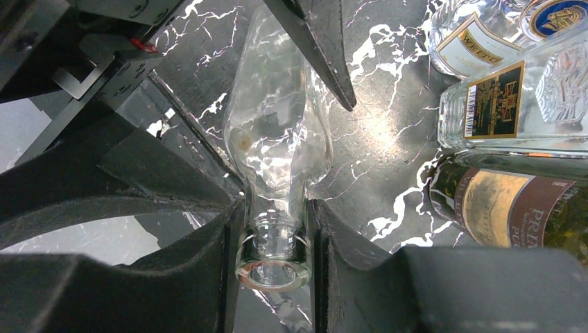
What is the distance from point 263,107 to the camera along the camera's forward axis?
0.452ft

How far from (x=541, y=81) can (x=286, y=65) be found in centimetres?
13.5

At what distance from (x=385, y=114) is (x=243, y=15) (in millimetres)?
183

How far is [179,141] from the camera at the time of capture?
13.29 inches

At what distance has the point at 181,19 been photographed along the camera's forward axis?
12.72 inches

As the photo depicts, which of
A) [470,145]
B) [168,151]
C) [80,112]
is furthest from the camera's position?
[470,145]

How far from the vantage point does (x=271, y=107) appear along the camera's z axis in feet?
0.449

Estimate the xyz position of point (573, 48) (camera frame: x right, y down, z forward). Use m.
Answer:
(0.131, -0.056, 0.139)

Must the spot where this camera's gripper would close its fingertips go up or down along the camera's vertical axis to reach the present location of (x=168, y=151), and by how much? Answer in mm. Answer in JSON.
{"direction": "up", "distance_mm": 27}

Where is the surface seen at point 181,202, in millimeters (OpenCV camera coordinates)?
(-53, 16, 142)

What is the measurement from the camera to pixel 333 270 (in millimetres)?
75

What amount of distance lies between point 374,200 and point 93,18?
28.1 cm

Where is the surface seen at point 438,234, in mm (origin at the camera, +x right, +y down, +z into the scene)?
(152, 68, 315)

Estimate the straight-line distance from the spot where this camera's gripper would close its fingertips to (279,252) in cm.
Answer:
3.6

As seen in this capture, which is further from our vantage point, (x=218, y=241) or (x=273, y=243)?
(x=273, y=243)

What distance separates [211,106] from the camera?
0.328 metres

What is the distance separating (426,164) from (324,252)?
255 millimetres

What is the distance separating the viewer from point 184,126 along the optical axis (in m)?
0.335

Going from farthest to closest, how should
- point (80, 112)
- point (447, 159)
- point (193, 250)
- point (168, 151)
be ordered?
point (447, 159) > point (168, 151) > point (80, 112) > point (193, 250)

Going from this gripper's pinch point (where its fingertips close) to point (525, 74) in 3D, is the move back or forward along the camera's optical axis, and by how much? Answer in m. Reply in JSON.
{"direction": "forward", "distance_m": 0.021}

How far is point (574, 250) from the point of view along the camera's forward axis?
0.440ft

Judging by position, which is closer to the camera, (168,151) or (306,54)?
(306,54)

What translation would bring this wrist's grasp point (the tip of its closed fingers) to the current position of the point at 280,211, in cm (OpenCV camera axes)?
(0.2, 0.0, -2.6)

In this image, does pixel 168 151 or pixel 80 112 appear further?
pixel 168 151

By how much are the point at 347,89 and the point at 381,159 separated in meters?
0.186

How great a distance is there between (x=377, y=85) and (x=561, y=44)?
16.9 centimetres

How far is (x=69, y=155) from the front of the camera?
109 mm
